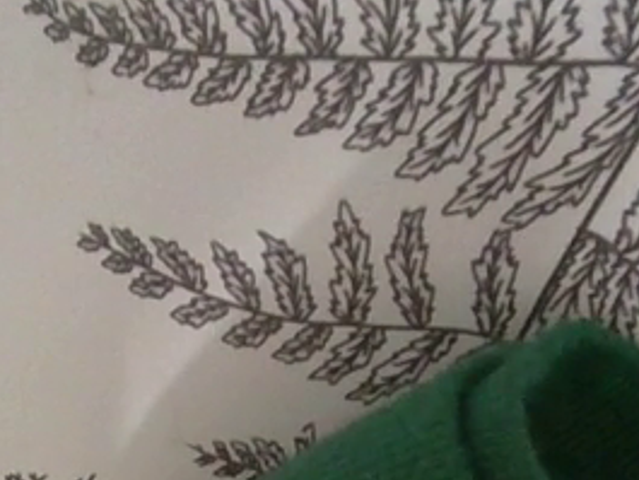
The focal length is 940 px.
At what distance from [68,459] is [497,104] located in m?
0.05

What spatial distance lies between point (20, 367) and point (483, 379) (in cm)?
4.1

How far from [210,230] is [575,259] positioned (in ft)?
0.09

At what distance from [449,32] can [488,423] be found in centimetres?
2.7

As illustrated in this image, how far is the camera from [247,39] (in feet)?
0.22

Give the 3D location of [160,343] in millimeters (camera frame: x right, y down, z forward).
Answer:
(-13, 9, 78)

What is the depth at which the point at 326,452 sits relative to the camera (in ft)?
0.25

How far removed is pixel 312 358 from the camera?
0.07 meters

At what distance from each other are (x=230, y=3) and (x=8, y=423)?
1.71 inches

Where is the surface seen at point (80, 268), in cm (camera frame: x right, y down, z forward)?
(-2.0, 0.2, 7.7)

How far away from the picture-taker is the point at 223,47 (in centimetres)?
6.9

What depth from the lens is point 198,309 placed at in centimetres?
7.6

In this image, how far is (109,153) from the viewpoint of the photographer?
0.07 meters

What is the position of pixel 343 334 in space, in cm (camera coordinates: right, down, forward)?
(0.2, 0.7, 7.4)

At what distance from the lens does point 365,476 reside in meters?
0.07

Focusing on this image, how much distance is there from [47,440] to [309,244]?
0.03m

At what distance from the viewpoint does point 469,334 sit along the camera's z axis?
7.2cm

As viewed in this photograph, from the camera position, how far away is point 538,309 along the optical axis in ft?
0.23
